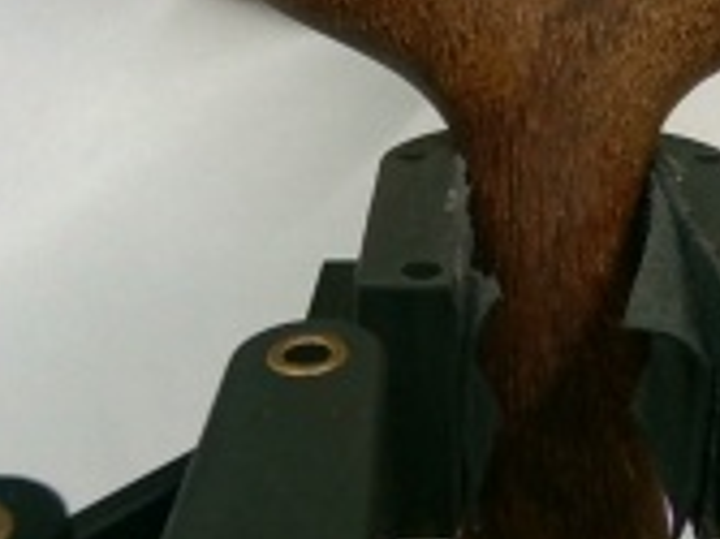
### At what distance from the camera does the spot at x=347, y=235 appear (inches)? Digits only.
10.6

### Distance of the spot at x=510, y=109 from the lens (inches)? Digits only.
3.6

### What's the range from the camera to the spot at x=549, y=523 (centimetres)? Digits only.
8.9

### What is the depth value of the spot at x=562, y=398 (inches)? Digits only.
3.5

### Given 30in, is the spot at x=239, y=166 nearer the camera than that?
yes

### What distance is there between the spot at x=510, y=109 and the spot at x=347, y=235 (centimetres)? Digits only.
17.8

